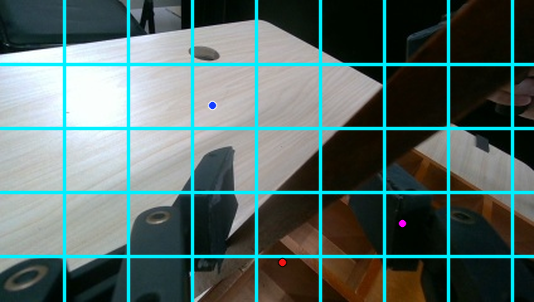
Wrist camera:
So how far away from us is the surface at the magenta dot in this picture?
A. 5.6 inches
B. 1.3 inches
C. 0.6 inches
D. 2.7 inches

D.

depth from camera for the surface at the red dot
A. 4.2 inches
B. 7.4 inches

B.

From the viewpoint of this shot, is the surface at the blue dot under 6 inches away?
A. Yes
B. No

B.

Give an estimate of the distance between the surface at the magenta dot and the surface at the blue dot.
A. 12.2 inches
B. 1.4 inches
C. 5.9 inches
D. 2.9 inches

A.

